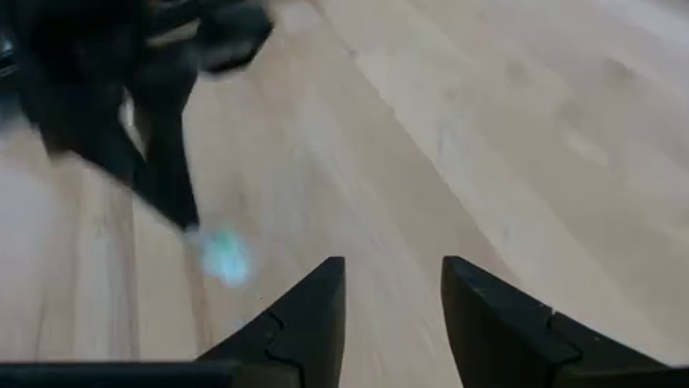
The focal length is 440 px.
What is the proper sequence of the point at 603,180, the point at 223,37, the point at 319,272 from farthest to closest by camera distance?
the point at 603,180 > the point at 223,37 > the point at 319,272

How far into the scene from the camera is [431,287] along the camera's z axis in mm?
269

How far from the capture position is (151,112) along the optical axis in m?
0.205

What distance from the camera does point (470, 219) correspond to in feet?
0.967

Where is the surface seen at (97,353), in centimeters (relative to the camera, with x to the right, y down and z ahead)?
(-16.2, 10.5, 28.7)

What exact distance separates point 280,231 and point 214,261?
5.2 centimetres

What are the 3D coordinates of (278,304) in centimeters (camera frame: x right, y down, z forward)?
(-1.1, 1.9, 7.7)

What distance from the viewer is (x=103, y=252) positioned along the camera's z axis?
13.51 inches

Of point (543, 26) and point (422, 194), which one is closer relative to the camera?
point (422, 194)

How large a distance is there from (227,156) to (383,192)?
5.83 inches

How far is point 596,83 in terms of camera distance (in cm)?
35.2

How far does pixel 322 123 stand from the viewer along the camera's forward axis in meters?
0.388

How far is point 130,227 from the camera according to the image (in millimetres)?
354

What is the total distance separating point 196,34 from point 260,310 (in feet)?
0.553

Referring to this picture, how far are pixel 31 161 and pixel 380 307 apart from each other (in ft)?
1.293

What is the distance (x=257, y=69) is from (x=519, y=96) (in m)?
0.265

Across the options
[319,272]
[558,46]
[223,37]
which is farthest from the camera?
[558,46]

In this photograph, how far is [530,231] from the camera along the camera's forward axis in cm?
28.0

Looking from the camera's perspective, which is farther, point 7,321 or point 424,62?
point 424,62

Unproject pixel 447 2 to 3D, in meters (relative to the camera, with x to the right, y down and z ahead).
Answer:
(0.113, -0.209, 0.476)

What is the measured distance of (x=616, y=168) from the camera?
29.7cm

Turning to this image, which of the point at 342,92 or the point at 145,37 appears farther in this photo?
the point at 342,92

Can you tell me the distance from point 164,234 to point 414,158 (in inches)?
8.02
